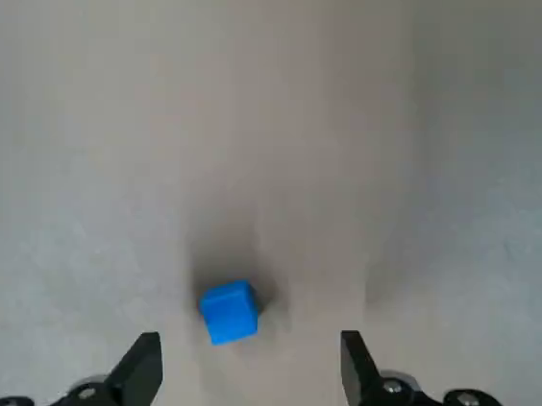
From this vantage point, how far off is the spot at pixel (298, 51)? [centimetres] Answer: about 16.4 cm
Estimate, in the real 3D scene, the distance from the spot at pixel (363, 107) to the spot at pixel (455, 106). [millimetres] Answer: about 40 mm
